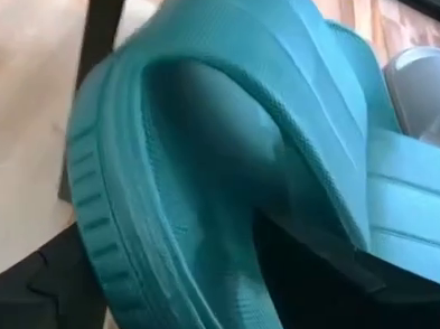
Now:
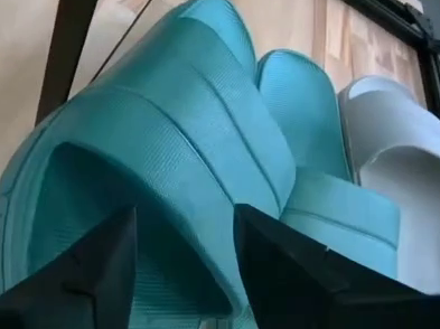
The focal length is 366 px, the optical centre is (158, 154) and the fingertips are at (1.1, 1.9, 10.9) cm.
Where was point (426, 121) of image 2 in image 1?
out of view
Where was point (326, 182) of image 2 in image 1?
[393, 142]
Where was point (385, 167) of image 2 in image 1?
out of view
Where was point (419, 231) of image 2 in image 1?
out of view
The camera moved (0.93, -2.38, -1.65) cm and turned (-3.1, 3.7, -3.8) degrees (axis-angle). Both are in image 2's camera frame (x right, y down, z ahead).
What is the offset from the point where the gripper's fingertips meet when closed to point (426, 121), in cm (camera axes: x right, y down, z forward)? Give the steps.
In image 1: out of view, so can't triangulate
Estimated depth ≈ 27.7 cm
Right of the camera ≈ 20.5 cm
Down from the camera ≈ -2.6 cm
From the fingertips = (right, down, depth) - fingertips = (20.5, -2.6, 27.7) - (1.1, 1.9, 10.9) = (19.4, -4.5, 16.8) cm
Between the fingers? no
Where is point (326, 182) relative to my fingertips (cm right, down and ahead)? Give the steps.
In image 1: (393, 142)
Lens distortion: small
With the camera's turn undone = (393, 142) rotated by (3.1, -3.7, 3.8) degrees = (362, 137)
Shift in y = 137 - 182 = -45 px
Pixels from centre = 137 - 154 = -17 px
Depth = (focal length · move down - pixels from centre · move ahead) / shift = (366 · (-2.38) - (-17) · (-1.65)) / (-45) = (-871.08 - 28.05) / (-45) = -899.13 / (-45) = 20.0 cm
Right of the camera = (x - centre x) · depth / focal length = (326 - 158) · 20.0 / 366 = 9.2 cm
Down from the camera = (y - centre y) · depth / focal length = (182 - 154) · 20.0 / 366 = 1.5 cm
From the fingertips = (right, down, depth) - fingertips = (9.2, 1.5, 20.0) - (1.1, 1.9, 10.9) = (8.1, -0.4, 9.1) cm
Between the fingers? no
